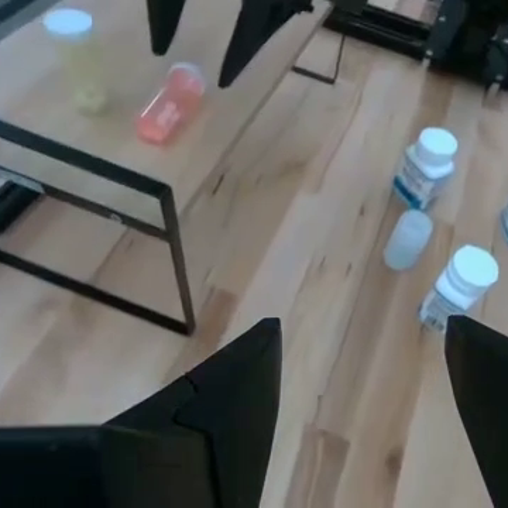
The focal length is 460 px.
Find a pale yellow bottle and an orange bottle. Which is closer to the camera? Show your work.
Pale yellow bottle: pixel (74, 57), depth ~ 27.9 cm
Orange bottle: pixel (171, 103), depth ~ 32.6 cm
Compare the depths: 27.9 < 32.6
Closer: pale yellow bottle
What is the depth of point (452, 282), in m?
0.38
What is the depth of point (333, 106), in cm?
59.6
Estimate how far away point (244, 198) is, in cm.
48.6
